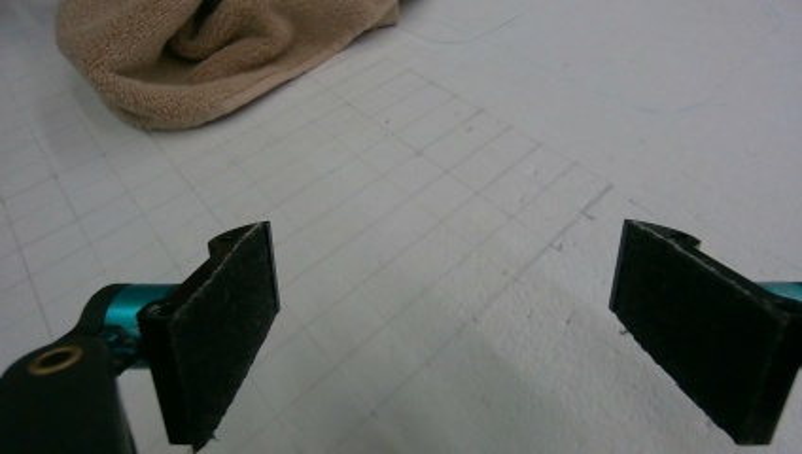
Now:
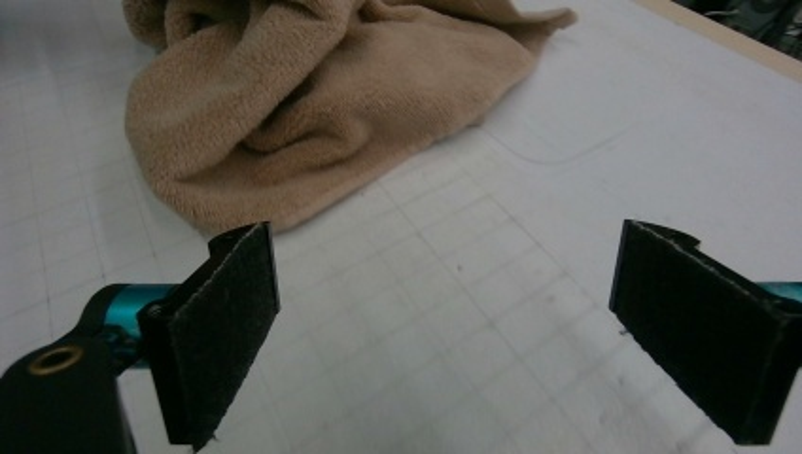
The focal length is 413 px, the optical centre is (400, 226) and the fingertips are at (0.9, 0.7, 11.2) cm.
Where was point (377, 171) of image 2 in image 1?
[305, 66]
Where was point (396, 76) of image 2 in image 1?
out of view
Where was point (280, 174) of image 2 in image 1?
[215, 75]
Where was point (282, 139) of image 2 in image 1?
[211, 41]
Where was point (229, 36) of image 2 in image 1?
out of view
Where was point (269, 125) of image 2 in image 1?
[197, 31]
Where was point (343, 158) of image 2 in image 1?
[272, 57]
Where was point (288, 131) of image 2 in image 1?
[215, 33]
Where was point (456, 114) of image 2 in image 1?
[368, 4]
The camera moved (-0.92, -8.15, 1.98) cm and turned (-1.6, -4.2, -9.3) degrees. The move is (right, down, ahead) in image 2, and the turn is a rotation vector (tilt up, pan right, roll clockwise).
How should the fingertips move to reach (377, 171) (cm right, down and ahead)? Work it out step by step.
Same point in image 1: (305, 66)
Lens distortion: small
Corrected for the turn = (305, 66) rotated by (1.6, 4.2, 9.3) degrees = (363, 44)
Parallax in y = 44 - 171 = -127 px
Pixels from centre = 44 - 226 = -182 px
Depth = (focal length * move down - pixels from centre * move ahead) / parallax = (413 * (-8.15) - (-182) * 1.98) / (-127) = (-3365.95 - (-360.36)) / (-127) = -3005.59 / (-127) = 23.7 cm
Right of the camera = (x - centre x) * depth / focal length = (377 - 400) * 23.7 / 413 = -1.3 cm
Down from the camera = (y - centre y) * depth / focal length = (171 - 226) * 23.7 / 413 = -3.2 cm
From the fingertips = (right, down, depth) - fingertips = (-1.3, -3.2, 23.7) - (0.9, 0.7, 11.2) = (-2.2, -3.9, 12.5) cm
Would the fingertips close on that exact spot? no
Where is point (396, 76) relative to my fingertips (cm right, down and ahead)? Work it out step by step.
Same point in image 1: out of view, so can't triangulate
Estimated depth ≈ 24.0 cm
Right of the camera = (x - centre x) * depth / focal length = (396 - 400) * 24.0 / 413 = -0.2 cm
Down from the camera = (y - centre y) * depth / focal length = (76 - 226) * 24.0 / 413 = -8.7 cm
From the fingertips = (right, down, depth) - fingertips = (-0.2, -8.7, 24.0) - (0.9, 0.7, 11.2) = (-1.1, -9.4, 12.8) cm
Would the fingertips close on that exact spot? no
